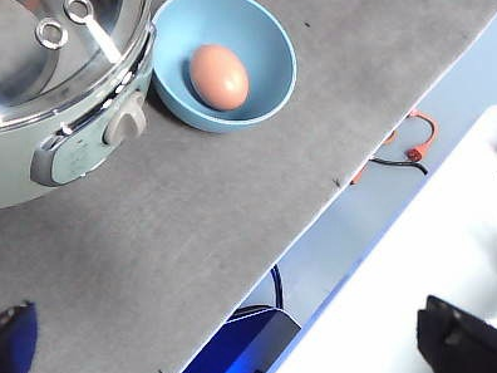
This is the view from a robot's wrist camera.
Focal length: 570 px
Query: Estimate the camera's range to the small brown oval egg. Tell me briefly.
Result: Approximately 46.4 centimeters.
Query: Set the gripper width for the small brown oval egg: how wide is it? Tell me briefly.
Result: About 4.7 centimeters across.
